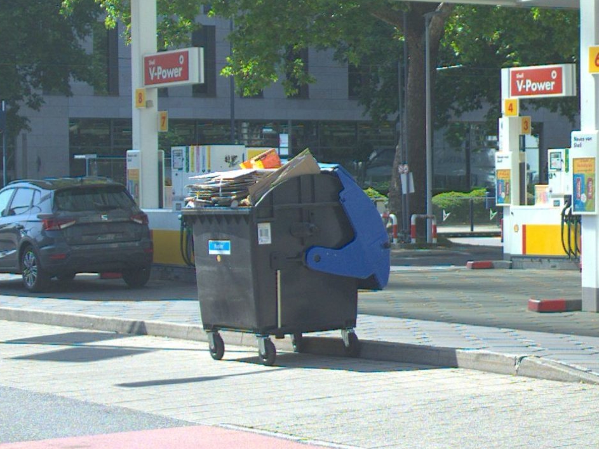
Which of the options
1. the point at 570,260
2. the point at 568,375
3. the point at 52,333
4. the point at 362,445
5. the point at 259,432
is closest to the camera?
the point at 362,445

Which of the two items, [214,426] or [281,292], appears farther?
[281,292]

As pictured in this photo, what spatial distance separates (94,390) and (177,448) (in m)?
3.29

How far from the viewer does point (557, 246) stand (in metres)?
34.9

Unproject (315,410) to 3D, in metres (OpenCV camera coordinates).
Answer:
(0.10, 1.16, 13.68)

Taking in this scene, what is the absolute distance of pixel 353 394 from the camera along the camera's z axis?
14.5 metres

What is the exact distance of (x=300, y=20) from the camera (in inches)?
1883

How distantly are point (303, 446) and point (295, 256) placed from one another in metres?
4.34

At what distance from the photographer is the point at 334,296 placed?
1671 centimetres

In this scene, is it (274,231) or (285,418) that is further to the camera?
(274,231)

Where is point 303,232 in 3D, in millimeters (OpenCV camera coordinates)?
(33, 55, 16513)

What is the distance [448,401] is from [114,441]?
2.46 metres

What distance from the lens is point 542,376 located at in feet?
49.0

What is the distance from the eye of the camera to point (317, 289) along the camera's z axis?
54.3 ft

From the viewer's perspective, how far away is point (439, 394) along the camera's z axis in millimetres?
14278

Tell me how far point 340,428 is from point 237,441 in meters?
0.72

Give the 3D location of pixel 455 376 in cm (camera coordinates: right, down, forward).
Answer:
(110, 107, 1532)

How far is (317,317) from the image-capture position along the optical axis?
16.6 metres

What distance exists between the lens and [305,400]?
46.9 ft

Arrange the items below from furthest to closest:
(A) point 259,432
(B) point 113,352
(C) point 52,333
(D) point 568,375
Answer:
(C) point 52,333, (B) point 113,352, (D) point 568,375, (A) point 259,432

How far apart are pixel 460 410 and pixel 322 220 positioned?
3444 mm

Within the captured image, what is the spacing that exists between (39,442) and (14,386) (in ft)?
11.1

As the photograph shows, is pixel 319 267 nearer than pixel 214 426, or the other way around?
pixel 214 426
